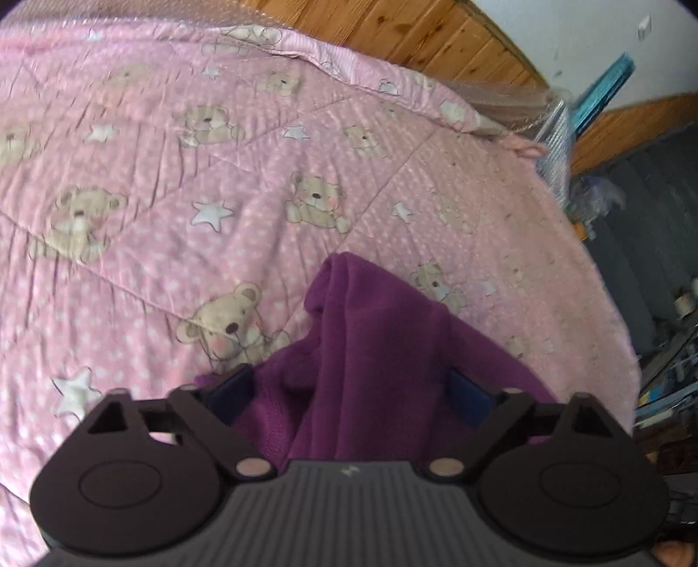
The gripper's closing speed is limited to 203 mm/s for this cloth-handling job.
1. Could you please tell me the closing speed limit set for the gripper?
203 mm/s
2. From the camera, how far is the point at (129, 347)? No need to be exact.
From the viewpoint of this photo, the point at (129, 347) is 126 mm away.
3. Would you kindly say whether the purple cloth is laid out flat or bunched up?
The purple cloth is bunched up.
4. what depth is the bed at pixel (174, 174) at
No need to be exact.
As far as I can tell, the bed at pixel (174, 174) is 181 mm from the camera.
5. How far into the scene is the point at (205, 275), counting from the camera? No need to be exact.
The distance between the camera and the point at (205, 275) comes out to 165 mm.
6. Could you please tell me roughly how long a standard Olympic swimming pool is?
50 metres
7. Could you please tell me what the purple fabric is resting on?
The purple fabric is resting on a pink quilted cover printed with teddy bears.
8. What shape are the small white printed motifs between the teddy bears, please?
Five-pointed stars
